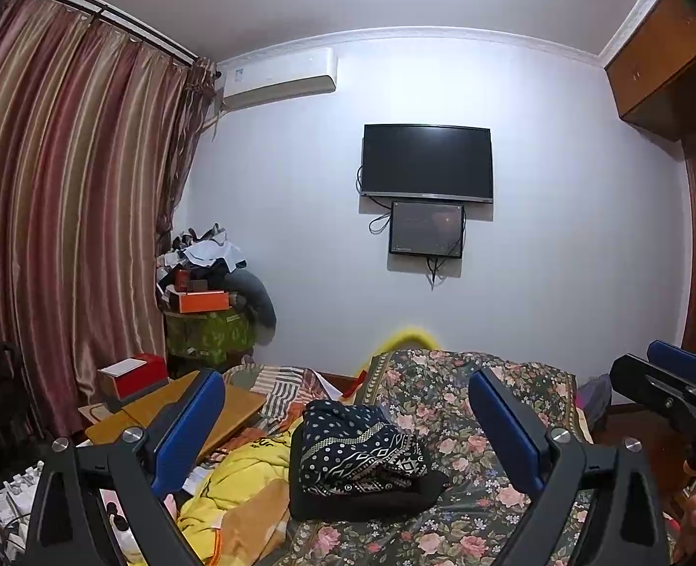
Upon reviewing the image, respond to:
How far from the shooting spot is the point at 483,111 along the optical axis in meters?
1.445

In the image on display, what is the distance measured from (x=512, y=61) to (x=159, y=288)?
2693 millimetres

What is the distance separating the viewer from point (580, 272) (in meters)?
1.373

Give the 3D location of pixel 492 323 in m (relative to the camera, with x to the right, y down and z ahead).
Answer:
(0.819, 0.229, 1.548)

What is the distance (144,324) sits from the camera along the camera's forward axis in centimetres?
147.2

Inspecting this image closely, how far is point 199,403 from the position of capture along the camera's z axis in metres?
0.091

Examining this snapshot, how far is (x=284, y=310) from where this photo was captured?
6.117ft

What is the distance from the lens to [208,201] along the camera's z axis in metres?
1.955

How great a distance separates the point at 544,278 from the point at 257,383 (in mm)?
1581

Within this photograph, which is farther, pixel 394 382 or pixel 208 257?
pixel 208 257

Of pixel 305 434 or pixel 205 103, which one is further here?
pixel 205 103

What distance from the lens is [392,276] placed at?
1.679 m

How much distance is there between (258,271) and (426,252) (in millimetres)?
1057

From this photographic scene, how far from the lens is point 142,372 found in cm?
90.7

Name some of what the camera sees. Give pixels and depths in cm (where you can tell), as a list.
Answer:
- wall TV (427,163): 150.2 cm
- folded black garment (370,500): 41.3 cm
- striped cloth (283,388): 112.7 cm
- red box (134,375): 86.6 cm
- cluttered green stand (209,334): 148.8 cm
- floral bedspread (444,549)

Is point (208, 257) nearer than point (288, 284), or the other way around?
point (208, 257)

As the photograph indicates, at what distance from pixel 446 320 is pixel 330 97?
1565mm

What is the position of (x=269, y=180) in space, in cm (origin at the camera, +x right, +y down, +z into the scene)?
(-50.7, -66.9, 182.2)
